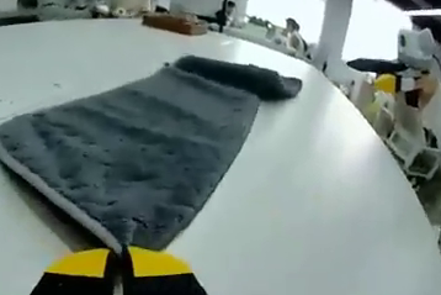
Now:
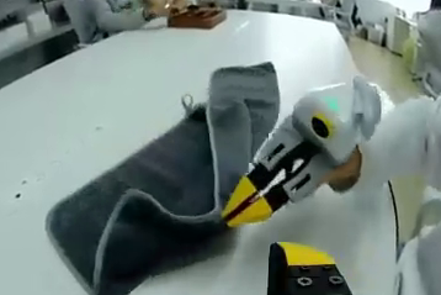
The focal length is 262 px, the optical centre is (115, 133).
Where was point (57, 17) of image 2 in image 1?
[25, 1]
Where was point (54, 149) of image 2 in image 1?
out of view
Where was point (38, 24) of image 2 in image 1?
[4, 0]
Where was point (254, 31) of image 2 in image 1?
[240, 49]
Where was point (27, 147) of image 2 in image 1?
out of view
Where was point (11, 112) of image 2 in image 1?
out of view
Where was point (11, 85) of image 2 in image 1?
out of view
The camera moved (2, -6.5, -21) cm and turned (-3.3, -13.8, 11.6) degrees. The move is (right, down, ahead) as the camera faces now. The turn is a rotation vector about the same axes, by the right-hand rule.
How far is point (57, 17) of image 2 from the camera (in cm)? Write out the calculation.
Same point in image 1: (25, 1)
Lens distortion: too large to triangulate
Estimated depth ≈ 285.3 cm
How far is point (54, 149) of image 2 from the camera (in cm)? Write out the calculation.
Same point in image 1: out of view, so can't triangulate
Estimated depth ≈ 52.1 cm
